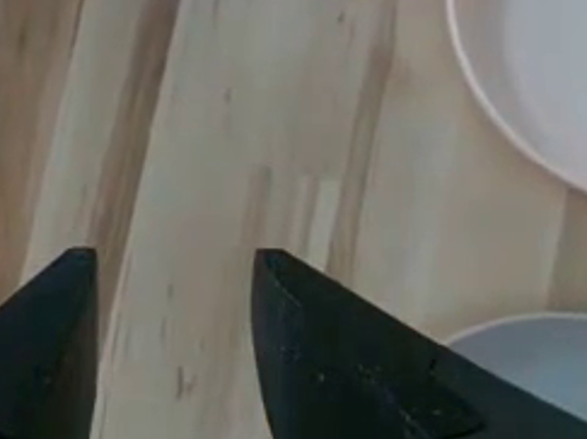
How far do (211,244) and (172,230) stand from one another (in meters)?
0.018

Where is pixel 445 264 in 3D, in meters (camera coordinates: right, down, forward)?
(0.063, 0.018, 0.367)

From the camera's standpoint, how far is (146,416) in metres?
0.351

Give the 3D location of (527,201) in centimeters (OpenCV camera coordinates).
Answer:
(9.8, -0.9, 37.1)

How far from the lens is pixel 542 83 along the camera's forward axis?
0.371 meters

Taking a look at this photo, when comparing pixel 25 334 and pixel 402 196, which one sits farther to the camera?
pixel 402 196

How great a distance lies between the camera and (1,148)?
0.345 m

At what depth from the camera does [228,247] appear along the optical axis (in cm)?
35.6

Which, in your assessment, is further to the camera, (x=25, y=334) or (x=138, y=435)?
(x=138, y=435)

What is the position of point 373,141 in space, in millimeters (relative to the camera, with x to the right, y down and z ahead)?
(34, -36, 364)

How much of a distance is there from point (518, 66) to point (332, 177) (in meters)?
0.095

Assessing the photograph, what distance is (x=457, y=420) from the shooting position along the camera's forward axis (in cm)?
6.8

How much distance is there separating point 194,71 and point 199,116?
0.021 m

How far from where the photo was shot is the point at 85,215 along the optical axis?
34.9cm

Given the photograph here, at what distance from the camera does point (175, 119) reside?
35.5 centimetres

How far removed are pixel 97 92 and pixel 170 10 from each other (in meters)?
0.051

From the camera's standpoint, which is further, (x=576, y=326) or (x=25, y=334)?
(x=576, y=326)

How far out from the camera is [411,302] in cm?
36.5

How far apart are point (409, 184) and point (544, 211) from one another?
0.058m

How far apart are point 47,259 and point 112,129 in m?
0.067

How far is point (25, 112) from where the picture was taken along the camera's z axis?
34.7 cm
